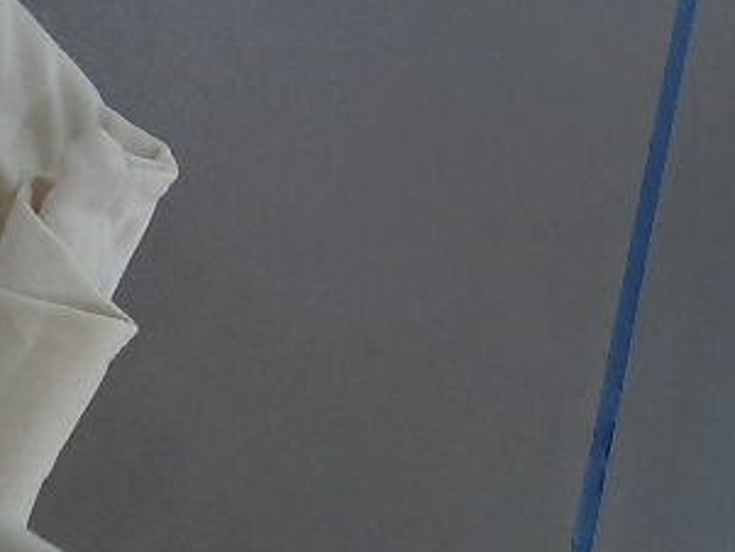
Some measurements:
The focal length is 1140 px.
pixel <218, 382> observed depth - 32.1 cm
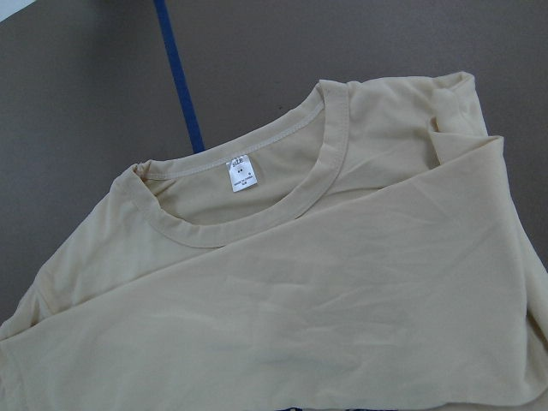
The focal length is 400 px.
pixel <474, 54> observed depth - 27.0 cm
